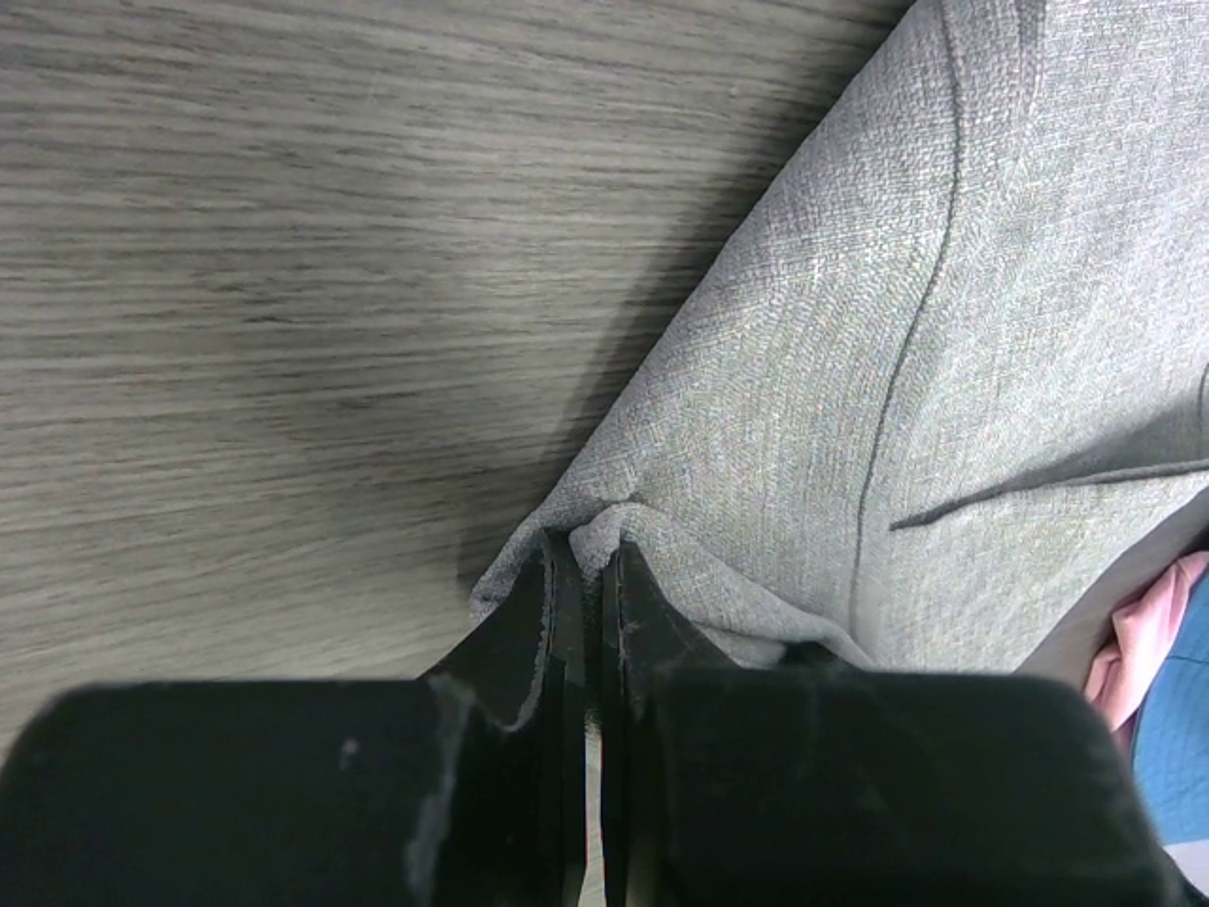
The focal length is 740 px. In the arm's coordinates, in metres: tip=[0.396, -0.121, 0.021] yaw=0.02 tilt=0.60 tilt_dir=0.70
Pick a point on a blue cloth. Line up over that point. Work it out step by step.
Blue cloth: at (1174, 722)
Where the gripper would land: (576, 533)
Gap right in the image ≈ 0.316 m
Gap up in the image ≈ -0.202 m
Image right, in the arm's axes = (cos(yaw), sin(yaw)) = (cos(0.02), sin(0.02)) = (1.000, 0.020)
Image up, in the arm's axes = (-sin(yaw), cos(yaw)) = (-0.020, 1.000)
Move = gap right × image right + gap up × image up = 0.316 × (1.000, 0.020) + (-0.202) × (-0.020, 1.000) = (0.320, -0.196) m
Target = tip + move = (0.396, -0.121) + (0.320, -0.196) = (0.716, -0.317) m
Distance to move = √(0.320² + (-0.196)²) = 0.375 m
Lined up before moving (within 0.02 m)? 0.375 ≥ 0.02, so no
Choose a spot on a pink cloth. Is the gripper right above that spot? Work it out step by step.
Pink cloth: at (1126, 666)
Where the gripper would land: (576, 533)
Gap right in the image ≈ 0.289 m
Gap up in the image ≈ -0.168 m
Image right, in the arm's axes = (cos(yaw), sin(yaw)) = (cos(0.02), sin(0.02)) = (1.000, 0.020)
Image up, in the arm's axes = (-sin(yaw), cos(yaw)) = (-0.020, 1.000)
Move = gap right × image right + gap up × image up = 0.289 × (1.000, 0.020) + (-0.168) × (-0.020, 1.000) = (0.292, -0.162) m
Target = tip + move = (0.396, -0.121) + (0.292, -0.162) = (0.688, -0.283) m
Distance to move = √(0.292² + (-0.162)²) = 0.334 m
Lined up (within 0.02 m)? 0.334 ≥ 0.02, so no
